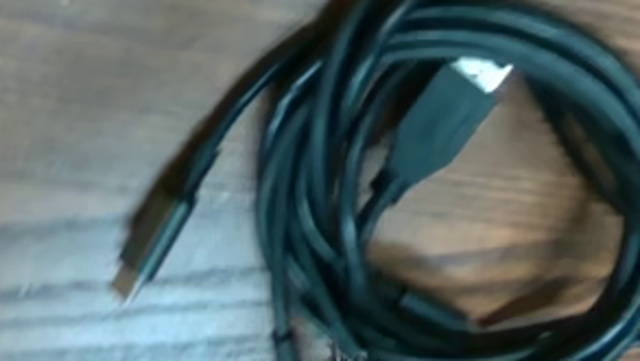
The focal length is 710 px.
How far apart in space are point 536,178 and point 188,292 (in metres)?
0.097

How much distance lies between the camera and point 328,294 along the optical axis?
176 mm

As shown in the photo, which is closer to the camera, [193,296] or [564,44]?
[564,44]

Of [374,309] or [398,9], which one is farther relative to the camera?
[374,309]

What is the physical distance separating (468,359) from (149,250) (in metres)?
0.085

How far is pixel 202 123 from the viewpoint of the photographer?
174 millimetres

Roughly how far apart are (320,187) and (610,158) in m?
0.068

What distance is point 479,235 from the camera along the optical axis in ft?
0.636

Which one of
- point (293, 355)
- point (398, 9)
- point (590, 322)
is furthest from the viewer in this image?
point (293, 355)

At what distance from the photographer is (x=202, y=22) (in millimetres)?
165

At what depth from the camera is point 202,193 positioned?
0.591ft

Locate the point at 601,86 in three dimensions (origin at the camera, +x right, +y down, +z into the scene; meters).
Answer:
(0.064, -0.021, 0.157)

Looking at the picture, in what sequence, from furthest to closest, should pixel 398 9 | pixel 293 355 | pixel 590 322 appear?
pixel 293 355, pixel 590 322, pixel 398 9

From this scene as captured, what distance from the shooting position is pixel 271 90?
173 mm

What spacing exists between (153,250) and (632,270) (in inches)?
4.67

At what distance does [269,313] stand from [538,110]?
90mm

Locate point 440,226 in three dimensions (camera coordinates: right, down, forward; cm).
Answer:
(3.3, 1.2, 19.2)

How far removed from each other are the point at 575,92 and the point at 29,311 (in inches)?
5.73

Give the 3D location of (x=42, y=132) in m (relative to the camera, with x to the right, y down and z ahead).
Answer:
(-0.065, -0.011, 0.170)

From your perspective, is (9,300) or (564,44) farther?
(9,300)

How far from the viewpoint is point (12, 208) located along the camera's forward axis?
176mm

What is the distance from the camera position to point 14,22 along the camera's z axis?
160 millimetres

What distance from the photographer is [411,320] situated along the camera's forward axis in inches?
7.26
